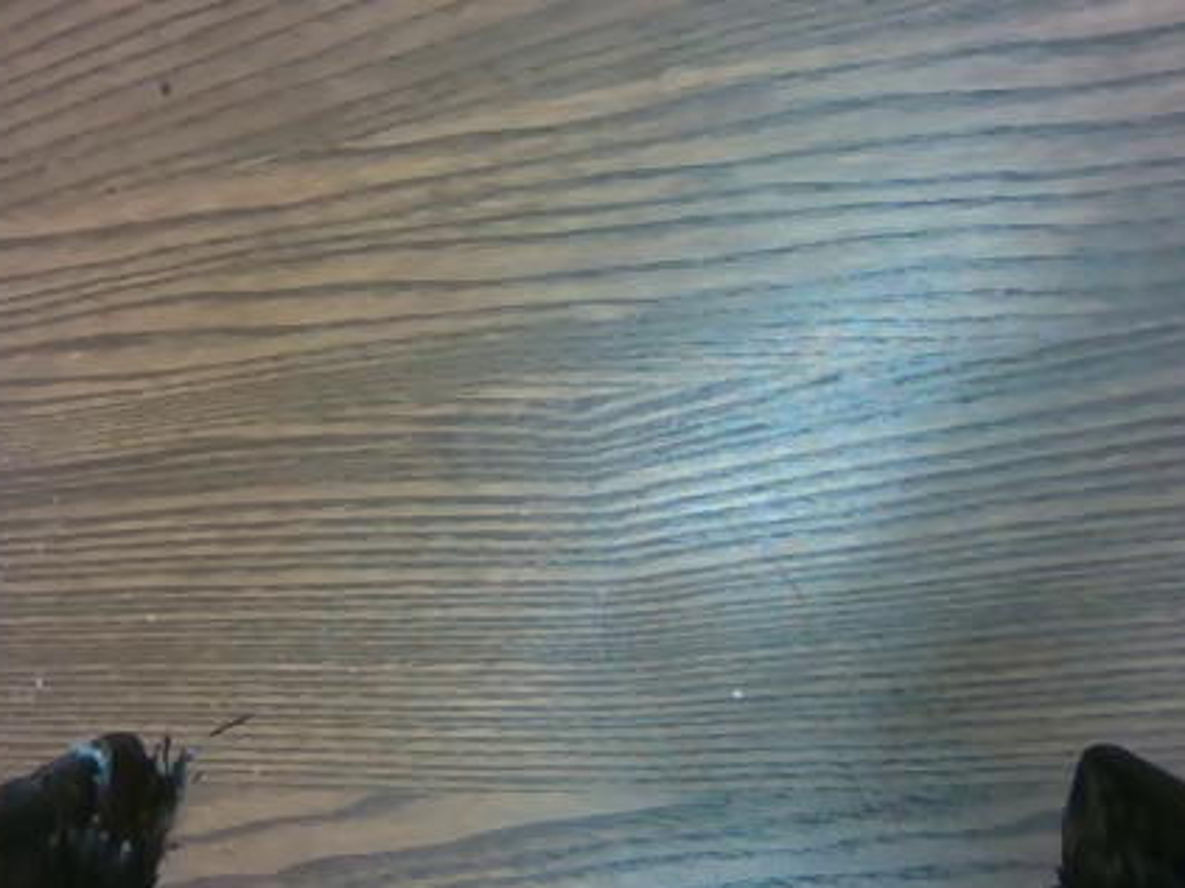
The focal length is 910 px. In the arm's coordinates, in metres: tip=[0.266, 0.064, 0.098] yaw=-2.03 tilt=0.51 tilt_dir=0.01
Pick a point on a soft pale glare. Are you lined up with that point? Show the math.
Soft pale glare: at (864, 435)
Spot straight below the gripper: (752, 626)
Offset right in the picture ≈ 0.024 m
Offset up in the picture ≈ 0.042 m
Picture right, in the arm's axes = (cos(yaw), sin(yaw)) = (cos(-2.03), sin(-2.03)) = (-0.443, -0.896)
Picture up, in the arm's axes = (-sin(yaw), cos(yaw)) = (0.896, -0.443)
Move = offset right × picture right + offset up × picture up = 0.024 × (-0.443, -0.896) + 0.042 × (0.896, -0.443) = (0.027, -0.040) m
New position = tip + move = (0.266, 0.064) + (0.027, -0.040) = (0.293, 0.024) m
Distance to move = √(0.027² + (-0.040)²) = 0.048 m
Lined up (within 0.02 m)? 0.048 ≥ 0.02, so no
